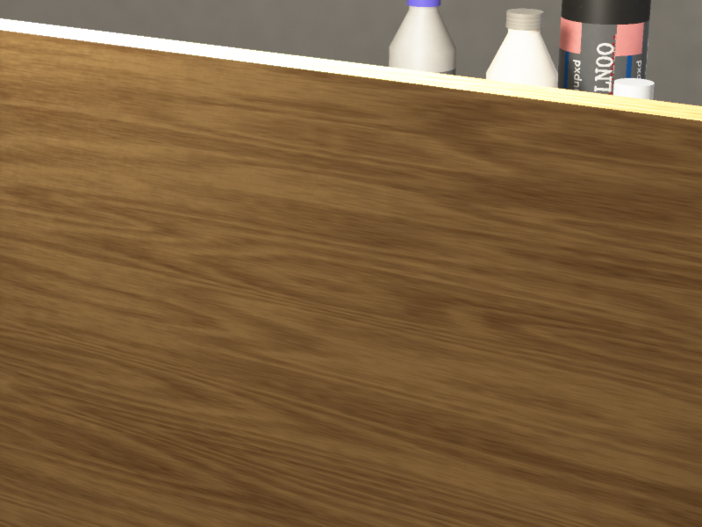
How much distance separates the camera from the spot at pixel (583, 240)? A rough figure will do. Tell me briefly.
Roughly 50 cm from the viewpoint.
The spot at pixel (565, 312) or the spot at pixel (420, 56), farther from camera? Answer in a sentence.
The spot at pixel (420, 56) lies farther out.
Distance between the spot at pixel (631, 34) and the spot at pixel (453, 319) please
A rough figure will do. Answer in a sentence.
It's about 78 cm.
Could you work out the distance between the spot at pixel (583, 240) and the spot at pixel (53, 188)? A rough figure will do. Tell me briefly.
Around 24 cm, point to point.
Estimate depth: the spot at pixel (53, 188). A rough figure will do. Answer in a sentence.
The camera is 62 cm from the spot at pixel (53, 188).
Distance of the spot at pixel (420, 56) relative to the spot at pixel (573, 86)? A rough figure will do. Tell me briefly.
Around 13 cm, point to point.
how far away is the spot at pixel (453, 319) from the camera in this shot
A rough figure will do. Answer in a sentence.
The depth is 53 cm.
